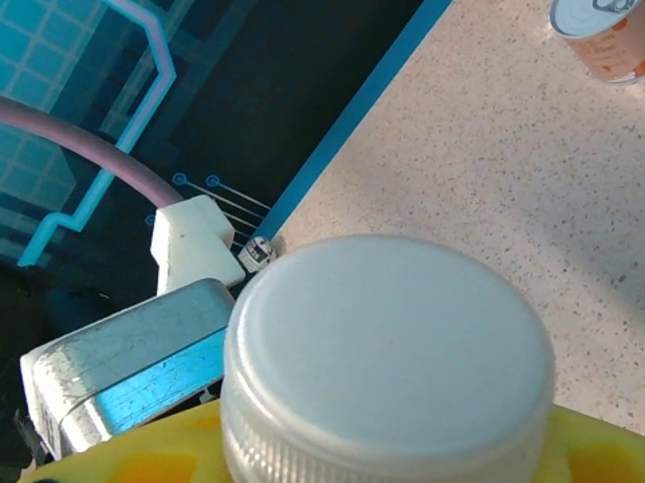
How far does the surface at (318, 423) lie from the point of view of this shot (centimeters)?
about 5.1 cm
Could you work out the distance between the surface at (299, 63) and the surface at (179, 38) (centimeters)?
about 14.6 cm
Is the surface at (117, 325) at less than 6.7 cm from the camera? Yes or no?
no
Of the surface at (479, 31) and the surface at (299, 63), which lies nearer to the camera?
the surface at (479, 31)
